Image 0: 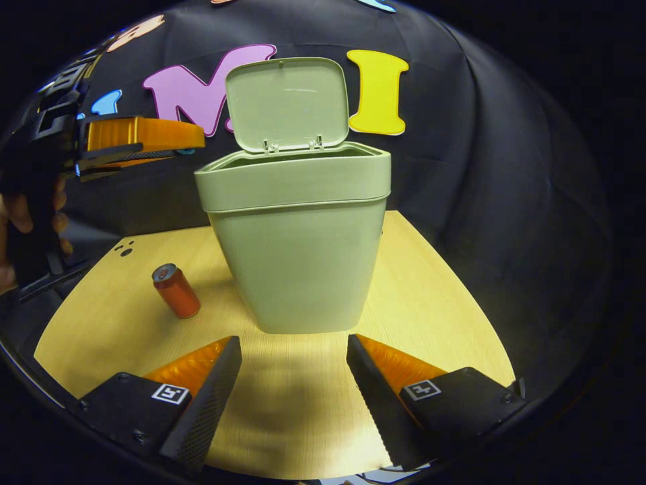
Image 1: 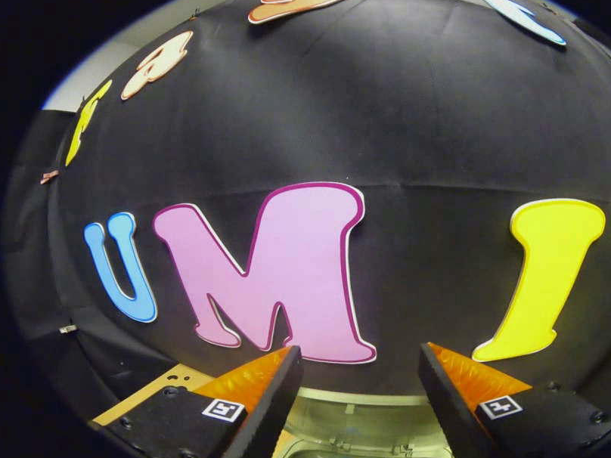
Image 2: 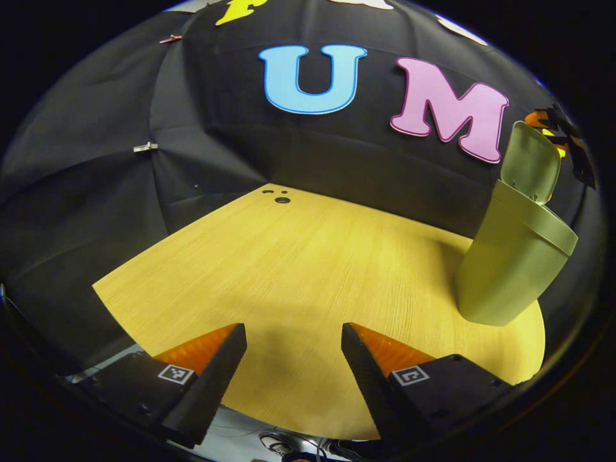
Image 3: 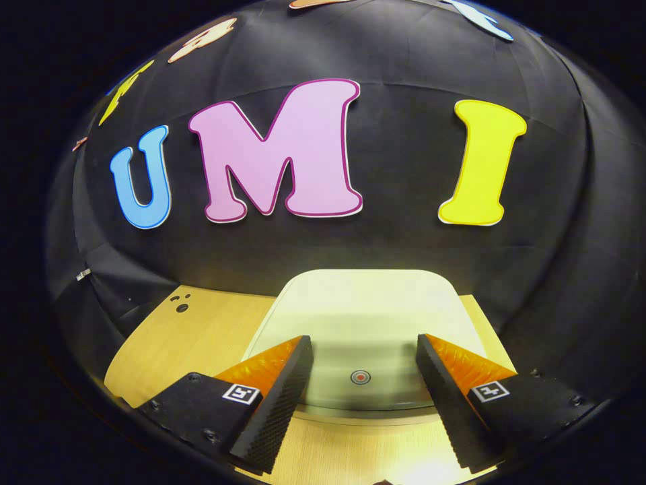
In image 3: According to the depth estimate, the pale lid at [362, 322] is 193 millimetres from the camera.
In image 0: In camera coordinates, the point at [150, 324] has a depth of 304 millimetres.
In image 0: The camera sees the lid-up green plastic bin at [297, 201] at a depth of 177 millimetres.
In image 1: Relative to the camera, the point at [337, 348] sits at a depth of 319 millimetres.
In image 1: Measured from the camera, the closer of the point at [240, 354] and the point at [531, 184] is the point at [531, 184].
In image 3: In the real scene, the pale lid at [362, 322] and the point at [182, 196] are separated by 513 millimetres, point to point.
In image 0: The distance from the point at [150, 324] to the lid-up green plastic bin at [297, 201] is 411 millimetres.
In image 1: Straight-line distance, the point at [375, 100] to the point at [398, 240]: 177 millimetres.
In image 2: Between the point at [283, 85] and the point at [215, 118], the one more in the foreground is the point at [283, 85].
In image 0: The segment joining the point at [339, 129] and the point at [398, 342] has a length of 390 millimetres.
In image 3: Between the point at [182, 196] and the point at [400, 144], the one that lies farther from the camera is the point at [182, 196].
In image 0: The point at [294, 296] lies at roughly 252 millimetres from the camera.
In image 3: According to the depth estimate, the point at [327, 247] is 472 millimetres from the camera.
